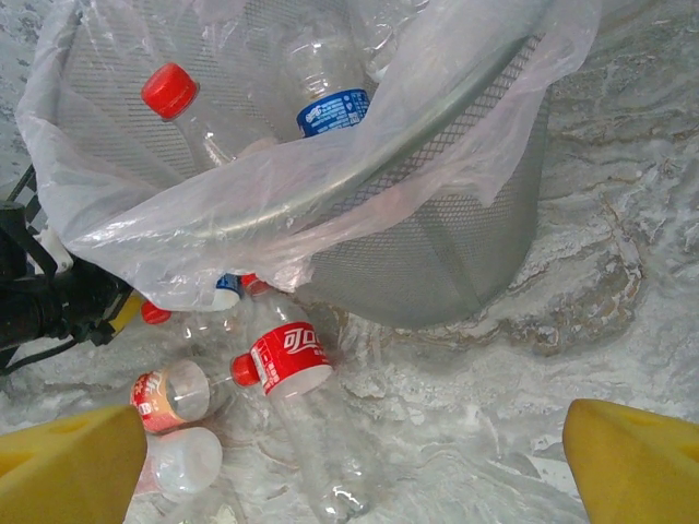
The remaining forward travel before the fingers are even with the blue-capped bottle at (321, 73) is 26.6 centimeters.
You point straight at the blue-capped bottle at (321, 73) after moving 2.1 centimeters to the left and 6.5 centimeters up.
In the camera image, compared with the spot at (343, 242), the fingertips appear lower.
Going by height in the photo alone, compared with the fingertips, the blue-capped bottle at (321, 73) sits higher.
